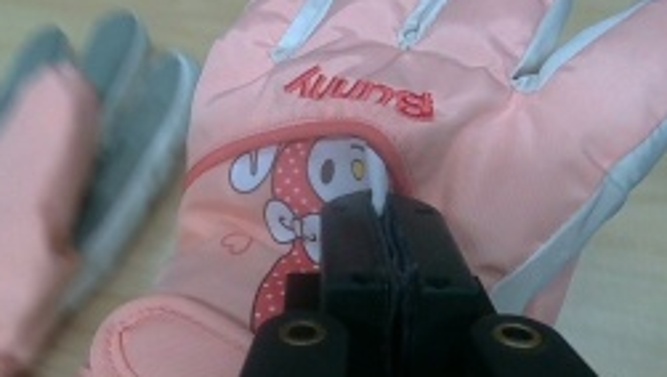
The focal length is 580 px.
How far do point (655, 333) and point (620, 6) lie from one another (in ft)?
0.562

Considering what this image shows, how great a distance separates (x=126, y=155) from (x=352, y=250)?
143 mm

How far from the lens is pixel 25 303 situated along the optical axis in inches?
6.69

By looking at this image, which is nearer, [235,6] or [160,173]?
[160,173]

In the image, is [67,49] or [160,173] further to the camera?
[67,49]

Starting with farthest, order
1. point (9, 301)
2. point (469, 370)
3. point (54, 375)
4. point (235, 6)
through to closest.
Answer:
point (235, 6) → point (54, 375) → point (9, 301) → point (469, 370)

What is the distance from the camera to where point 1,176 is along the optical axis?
179mm

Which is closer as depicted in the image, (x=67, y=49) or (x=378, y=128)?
(x=378, y=128)

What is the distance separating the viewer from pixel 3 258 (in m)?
0.171

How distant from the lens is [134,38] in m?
0.244

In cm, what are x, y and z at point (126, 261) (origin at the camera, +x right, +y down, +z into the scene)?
(-8.0, 2.8, 21.8)

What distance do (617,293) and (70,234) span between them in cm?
19.6

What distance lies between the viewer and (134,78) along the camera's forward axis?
0.233 m

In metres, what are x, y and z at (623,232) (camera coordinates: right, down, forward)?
(0.114, 0.017, 0.229)

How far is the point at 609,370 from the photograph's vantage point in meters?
0.200

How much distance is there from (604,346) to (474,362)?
0.520ft

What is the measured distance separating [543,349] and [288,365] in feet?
0.102

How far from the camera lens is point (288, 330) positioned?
74 mm

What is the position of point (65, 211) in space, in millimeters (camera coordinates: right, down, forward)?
(-86, 7, 183)

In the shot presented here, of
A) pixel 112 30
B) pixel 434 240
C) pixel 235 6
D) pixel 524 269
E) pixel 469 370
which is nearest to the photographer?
pixel 469 370

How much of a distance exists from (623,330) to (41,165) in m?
0.208

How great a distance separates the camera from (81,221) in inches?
7.80

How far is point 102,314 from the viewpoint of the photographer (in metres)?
0.207
